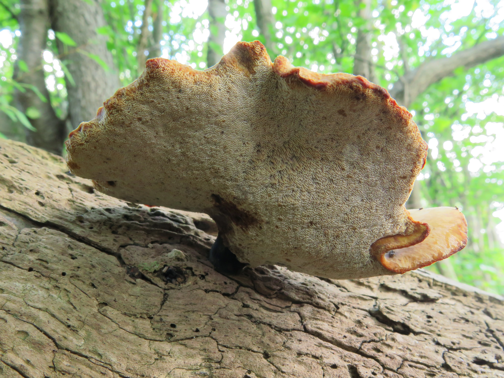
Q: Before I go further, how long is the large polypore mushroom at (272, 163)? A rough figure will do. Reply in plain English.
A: Around 12 cm, longest side.
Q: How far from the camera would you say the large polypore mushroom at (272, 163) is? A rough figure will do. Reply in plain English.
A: I'd say 11 cm.
